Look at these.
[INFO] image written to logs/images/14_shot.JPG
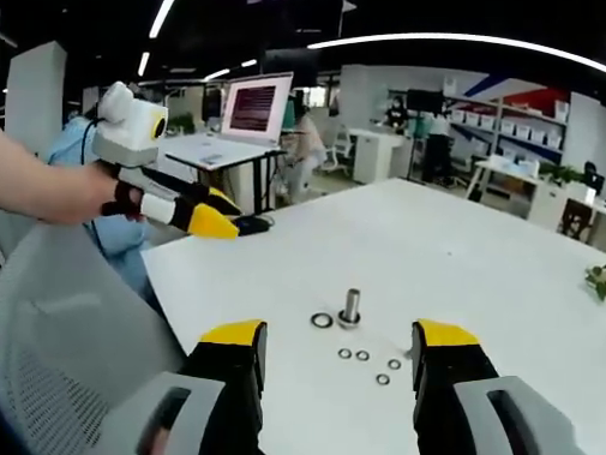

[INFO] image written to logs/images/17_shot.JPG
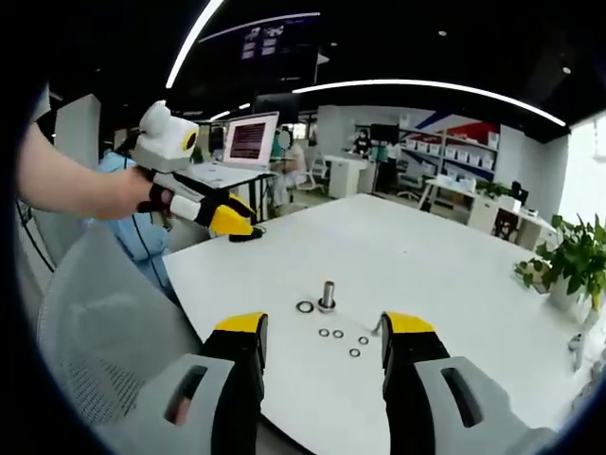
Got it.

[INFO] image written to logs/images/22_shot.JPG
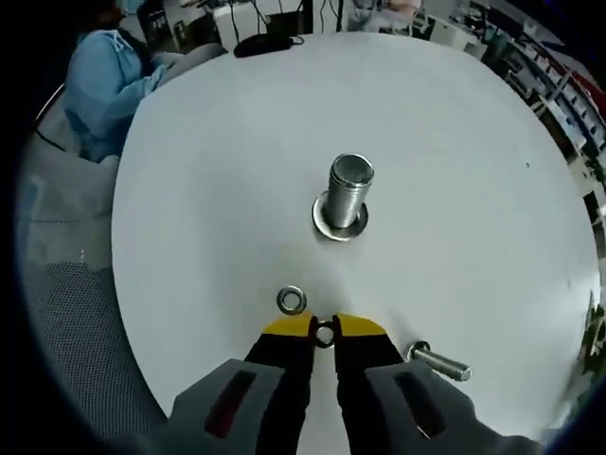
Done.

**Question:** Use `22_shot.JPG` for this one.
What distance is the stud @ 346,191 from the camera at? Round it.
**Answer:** Approximately 9 cm.

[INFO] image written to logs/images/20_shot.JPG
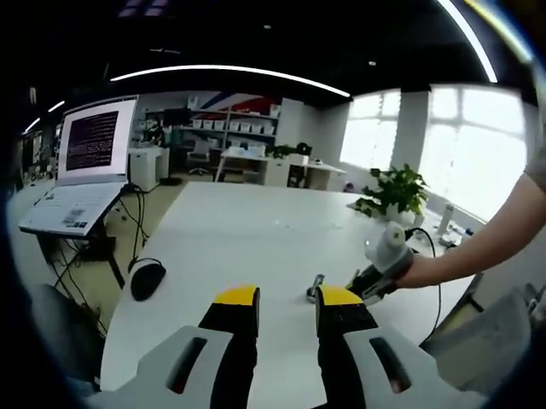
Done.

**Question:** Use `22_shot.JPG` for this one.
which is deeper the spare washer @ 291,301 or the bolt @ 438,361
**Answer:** The spare washer.

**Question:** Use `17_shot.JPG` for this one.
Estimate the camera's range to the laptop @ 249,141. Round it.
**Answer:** Approximately 77 cm.

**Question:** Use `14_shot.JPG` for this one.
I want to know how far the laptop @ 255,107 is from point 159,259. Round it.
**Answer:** Approximately 58 cm.

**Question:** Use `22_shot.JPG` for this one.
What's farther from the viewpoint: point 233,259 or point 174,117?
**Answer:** Point 174,117.

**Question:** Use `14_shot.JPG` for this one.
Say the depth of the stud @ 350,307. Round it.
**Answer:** Approximately 36 cm.

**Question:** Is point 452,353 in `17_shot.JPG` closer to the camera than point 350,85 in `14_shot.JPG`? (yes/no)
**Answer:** Yes.

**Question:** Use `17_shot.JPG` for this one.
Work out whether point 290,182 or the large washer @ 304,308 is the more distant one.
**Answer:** Point 290,182.

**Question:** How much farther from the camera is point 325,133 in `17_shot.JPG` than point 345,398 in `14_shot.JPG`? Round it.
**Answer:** 587 cm.

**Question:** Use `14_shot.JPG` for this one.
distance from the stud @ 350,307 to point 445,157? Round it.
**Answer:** Approximately 447 cm.

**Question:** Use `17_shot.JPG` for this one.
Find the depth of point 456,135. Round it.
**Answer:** Approximately 380 cm.

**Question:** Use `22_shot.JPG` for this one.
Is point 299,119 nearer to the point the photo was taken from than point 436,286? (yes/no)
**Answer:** No.

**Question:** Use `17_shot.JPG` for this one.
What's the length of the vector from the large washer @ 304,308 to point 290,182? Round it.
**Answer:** Approximately 229 cm.

